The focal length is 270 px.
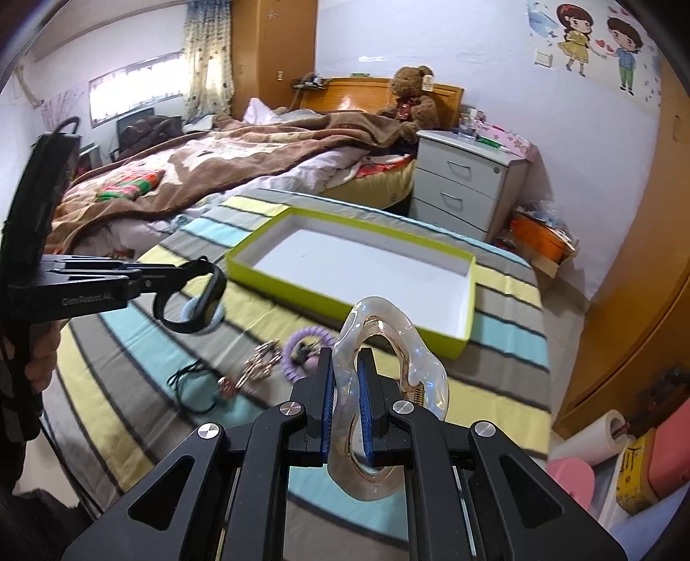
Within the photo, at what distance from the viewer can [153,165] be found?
1.067 meters

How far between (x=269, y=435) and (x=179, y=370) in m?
0.206

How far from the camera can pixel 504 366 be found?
0.229 meters

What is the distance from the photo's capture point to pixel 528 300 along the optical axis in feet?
0.993

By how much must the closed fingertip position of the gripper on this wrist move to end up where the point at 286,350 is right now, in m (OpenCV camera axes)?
(-0.050, 0.016, 0.094)

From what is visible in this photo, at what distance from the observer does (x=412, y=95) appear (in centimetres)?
98.5

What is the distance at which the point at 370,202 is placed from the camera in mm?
1007

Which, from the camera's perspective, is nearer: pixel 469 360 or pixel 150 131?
pixel 469 360

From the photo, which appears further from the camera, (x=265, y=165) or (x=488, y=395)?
(x=265, y=165)

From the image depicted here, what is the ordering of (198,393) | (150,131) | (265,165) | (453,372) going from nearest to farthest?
(198,393) < (453,372) < (265,165) < (150,131)

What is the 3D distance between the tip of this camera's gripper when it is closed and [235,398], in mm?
129

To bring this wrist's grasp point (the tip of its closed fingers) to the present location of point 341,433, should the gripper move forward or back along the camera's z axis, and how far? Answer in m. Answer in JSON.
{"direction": "back", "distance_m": 0.035}

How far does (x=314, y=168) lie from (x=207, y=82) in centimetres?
233.2

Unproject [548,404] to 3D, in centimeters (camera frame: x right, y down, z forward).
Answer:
(20.9, 11.6, 19.1)

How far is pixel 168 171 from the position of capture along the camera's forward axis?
0.793 m

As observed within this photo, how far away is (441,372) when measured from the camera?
101mm

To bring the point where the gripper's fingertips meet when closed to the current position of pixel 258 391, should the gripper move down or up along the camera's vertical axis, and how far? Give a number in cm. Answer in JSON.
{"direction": "down", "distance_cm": 5.0}

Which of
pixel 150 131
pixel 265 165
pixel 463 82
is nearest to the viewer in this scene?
pixel 265 165

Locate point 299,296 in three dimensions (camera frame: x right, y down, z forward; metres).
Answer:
(-0.044, 0.007, 0.268)

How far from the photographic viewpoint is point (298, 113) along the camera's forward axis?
1.658 metres

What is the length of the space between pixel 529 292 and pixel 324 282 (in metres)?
0.290

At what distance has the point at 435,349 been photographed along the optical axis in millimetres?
236

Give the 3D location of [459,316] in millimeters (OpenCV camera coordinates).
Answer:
(130, 30, 279)

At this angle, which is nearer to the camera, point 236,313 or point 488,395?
point 488,395

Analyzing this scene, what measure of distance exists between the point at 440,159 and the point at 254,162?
722 mm

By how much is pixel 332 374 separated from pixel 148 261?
38.8 cm

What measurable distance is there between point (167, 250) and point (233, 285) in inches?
6.54
